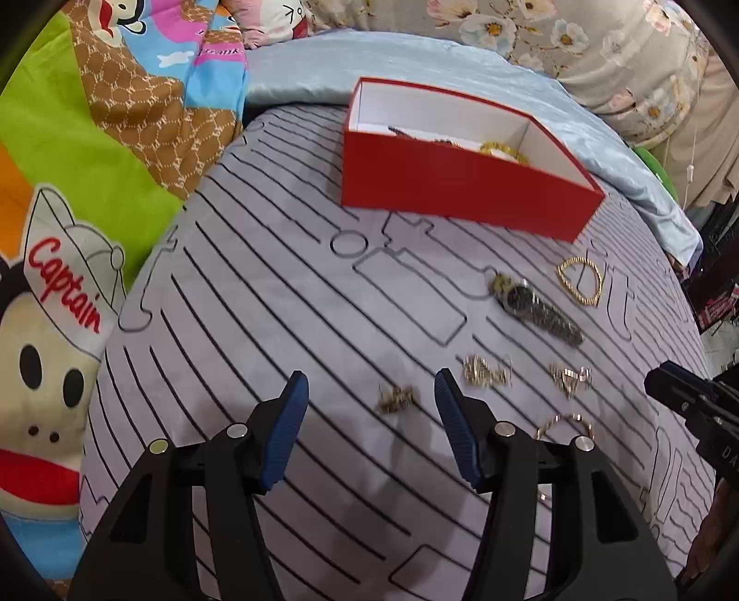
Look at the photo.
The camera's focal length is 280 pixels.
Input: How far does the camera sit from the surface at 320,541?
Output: Approximately 97 mm
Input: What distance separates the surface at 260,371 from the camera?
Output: Approximately 139 mm
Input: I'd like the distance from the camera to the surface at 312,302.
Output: Approximately 164 mm
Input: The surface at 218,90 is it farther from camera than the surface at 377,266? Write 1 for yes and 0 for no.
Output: 1
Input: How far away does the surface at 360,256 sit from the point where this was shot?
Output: Approximately 186 mm
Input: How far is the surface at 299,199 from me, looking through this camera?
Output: Approximately 210 mm
